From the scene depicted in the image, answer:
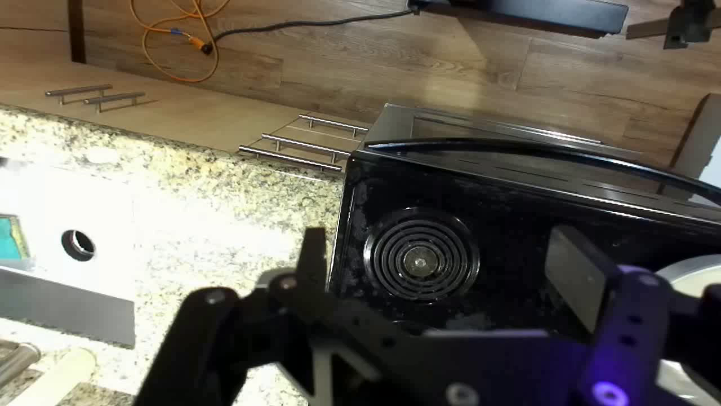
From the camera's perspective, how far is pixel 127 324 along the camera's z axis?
94.1 centimetres

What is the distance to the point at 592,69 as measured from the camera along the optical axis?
1486 millimetres

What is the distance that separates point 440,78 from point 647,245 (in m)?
1.08

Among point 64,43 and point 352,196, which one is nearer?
point 352,196

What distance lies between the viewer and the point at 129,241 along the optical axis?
2.619 ft

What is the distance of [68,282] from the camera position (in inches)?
40.09

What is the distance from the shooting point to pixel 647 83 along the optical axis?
1.48 metres

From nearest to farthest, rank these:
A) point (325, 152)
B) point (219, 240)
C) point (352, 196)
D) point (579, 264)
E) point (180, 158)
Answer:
point (579, 264), point (352, 196), point (180, 158), point (219, 240), point (325, 152)

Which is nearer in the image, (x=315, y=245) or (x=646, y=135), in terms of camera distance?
(x=315, y=245)

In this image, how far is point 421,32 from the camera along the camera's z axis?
1.51 meters

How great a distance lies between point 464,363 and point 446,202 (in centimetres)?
56.7

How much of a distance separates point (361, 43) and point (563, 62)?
73.4 centimetres

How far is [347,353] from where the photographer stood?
86mm

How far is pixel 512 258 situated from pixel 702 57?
134.7 cm

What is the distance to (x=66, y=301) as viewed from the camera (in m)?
0.98

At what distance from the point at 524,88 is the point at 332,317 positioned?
5.342 ft

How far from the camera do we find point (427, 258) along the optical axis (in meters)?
0.67

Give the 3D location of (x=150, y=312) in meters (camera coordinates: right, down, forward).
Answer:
(-0.444, 0.226, 0.861)

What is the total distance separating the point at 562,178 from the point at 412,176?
0.27 metres

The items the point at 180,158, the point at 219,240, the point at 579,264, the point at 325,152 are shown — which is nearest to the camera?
the point at 579,264

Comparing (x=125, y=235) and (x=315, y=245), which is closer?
(x=315, y=245)

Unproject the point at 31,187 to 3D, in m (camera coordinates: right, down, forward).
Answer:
(-0.745, -0.037, 0.929)

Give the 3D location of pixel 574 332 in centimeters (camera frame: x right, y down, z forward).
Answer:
(35.6, 21.8, 69.9)
